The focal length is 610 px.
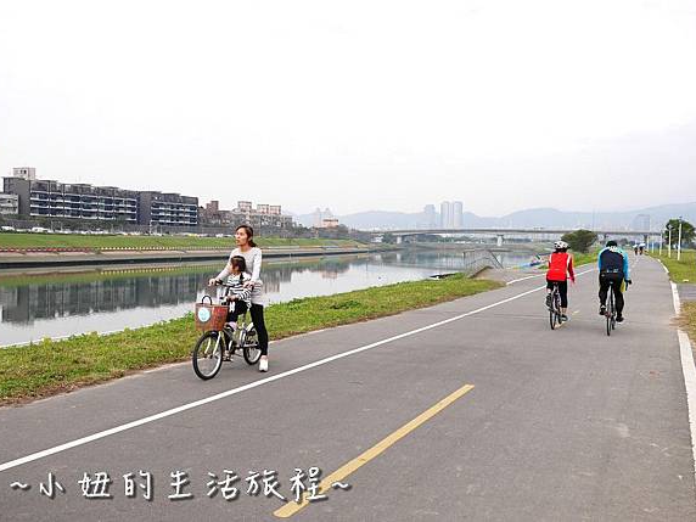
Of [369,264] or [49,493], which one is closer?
[49,493]

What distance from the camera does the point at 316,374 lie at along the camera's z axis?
775cm

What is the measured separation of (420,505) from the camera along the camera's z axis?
12.9 ft

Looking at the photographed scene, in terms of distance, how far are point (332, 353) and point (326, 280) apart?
3825 cm

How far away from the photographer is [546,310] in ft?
49.4

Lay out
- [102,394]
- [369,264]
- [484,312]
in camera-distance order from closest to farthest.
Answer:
[102,394], [484,312], [369,264]

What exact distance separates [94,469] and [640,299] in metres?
17.4

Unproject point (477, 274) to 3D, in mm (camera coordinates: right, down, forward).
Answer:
(6376, 663, 30012)

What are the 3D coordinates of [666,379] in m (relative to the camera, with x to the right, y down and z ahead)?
(4.05, 1.50, 7.75)

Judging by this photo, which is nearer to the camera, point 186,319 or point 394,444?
point 394,444

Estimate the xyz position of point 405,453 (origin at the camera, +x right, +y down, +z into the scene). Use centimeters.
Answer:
(46, 153, 486)

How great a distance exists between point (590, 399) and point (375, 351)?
141 inches

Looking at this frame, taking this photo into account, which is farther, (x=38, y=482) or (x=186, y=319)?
(x=186, y=319)

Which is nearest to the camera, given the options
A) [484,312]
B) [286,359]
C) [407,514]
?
[407,514]

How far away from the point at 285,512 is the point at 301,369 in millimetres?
4196

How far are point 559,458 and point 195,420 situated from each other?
3.22 m

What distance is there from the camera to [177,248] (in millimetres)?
78115

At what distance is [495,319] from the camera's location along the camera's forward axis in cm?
1347

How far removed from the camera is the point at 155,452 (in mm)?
4852

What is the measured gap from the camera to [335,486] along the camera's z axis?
423cm

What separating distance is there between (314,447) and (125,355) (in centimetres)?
472

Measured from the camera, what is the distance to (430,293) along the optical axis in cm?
1903

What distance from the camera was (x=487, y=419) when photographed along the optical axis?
5825 mm
